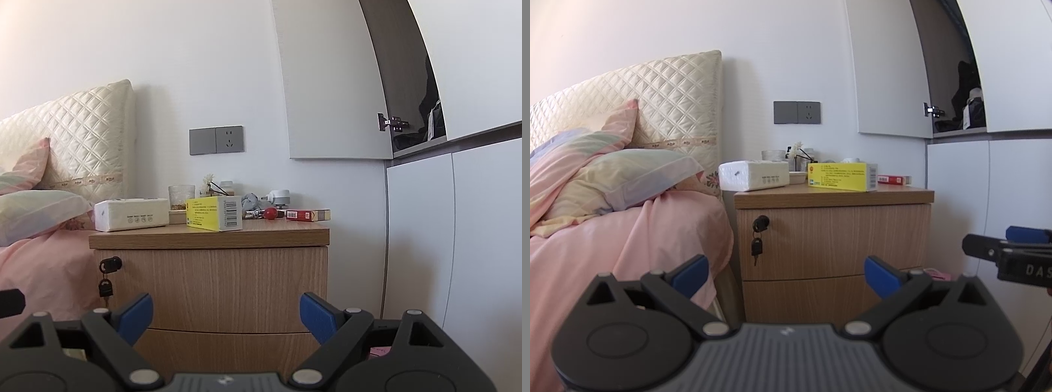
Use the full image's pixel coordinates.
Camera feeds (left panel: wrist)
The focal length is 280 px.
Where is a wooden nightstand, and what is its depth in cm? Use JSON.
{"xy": [214, 282], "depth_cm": 43.1}
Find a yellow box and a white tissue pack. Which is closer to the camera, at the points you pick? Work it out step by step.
Yellow box: at (214, 212), depth ≈ 41.6 cm
White tissue pack: at (132, 214), depth ≈ 51.3 cm
Comparison: 41.6 < 51.3
Closer to the camera: yellow box
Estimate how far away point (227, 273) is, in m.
0.43
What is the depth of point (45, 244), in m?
0.48
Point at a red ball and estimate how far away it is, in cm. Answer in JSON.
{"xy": [270, 212], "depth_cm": 63.5}
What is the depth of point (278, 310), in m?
0.42
